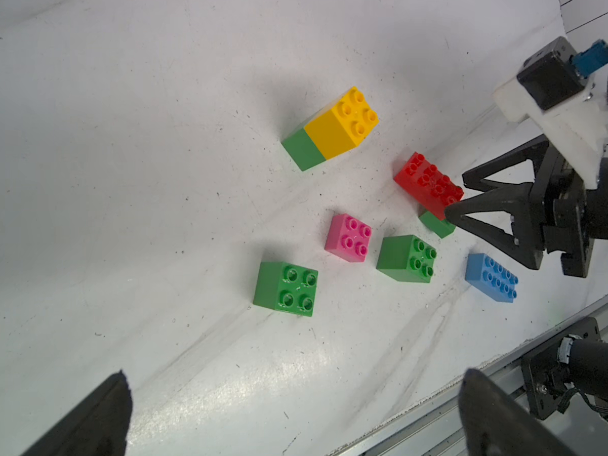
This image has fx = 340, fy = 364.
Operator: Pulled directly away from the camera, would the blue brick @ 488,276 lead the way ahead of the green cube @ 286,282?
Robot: Yes
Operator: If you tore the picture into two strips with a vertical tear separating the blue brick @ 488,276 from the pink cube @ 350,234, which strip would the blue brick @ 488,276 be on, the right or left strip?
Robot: Right
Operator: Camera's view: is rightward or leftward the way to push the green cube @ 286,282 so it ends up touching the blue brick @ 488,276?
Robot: Rightward
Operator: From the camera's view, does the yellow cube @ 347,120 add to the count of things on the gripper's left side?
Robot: No
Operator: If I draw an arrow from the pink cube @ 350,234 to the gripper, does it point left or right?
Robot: Left
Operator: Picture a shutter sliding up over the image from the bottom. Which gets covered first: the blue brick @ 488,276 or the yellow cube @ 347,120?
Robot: The blue brick
